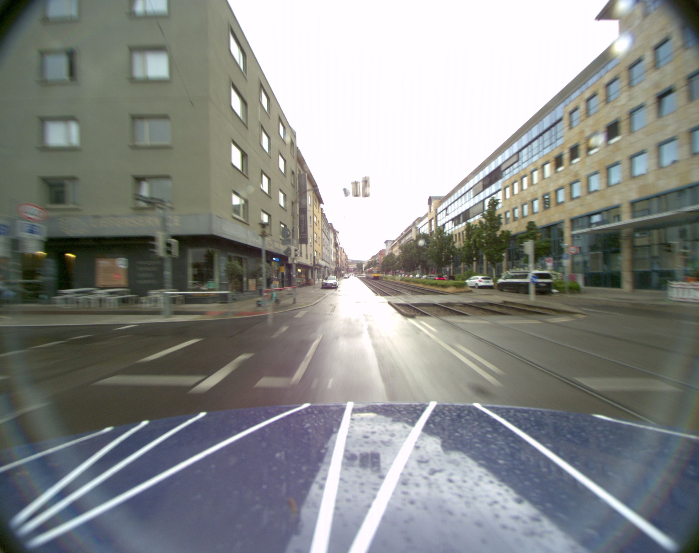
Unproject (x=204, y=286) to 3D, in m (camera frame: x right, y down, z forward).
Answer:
(-7.51, 0.37, 12.61)

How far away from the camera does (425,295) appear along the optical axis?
1698 cm

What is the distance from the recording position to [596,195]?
20554mm

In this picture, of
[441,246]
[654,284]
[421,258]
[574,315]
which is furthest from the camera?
[421,258]

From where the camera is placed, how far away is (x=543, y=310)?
10.5 m

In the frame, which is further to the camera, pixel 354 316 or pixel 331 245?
pixel 331 245

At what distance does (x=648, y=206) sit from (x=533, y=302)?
14.4 meters

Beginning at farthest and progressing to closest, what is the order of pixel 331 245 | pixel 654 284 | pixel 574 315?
pixel 331 245 > pixel 654 284 > pixel 574 315

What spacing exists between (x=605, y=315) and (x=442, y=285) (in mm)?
16072

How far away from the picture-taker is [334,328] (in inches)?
316

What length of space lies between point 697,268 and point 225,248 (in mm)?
28004

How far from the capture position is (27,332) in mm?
7283

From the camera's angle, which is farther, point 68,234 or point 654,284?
point 654,284

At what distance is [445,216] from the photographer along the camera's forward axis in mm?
54644

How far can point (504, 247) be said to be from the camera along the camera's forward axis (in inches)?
1205

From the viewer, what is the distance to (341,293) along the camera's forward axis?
22.2 m

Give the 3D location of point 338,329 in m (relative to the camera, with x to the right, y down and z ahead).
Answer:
(-0.41, 1.61, 7.88)

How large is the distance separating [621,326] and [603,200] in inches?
789

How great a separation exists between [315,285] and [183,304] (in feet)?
71.7

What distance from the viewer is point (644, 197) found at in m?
17.2

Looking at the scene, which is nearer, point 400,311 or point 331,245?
point 400,311

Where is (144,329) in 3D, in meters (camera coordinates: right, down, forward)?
(-6.38, 1.56, 7.59)

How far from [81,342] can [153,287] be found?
23.6ft
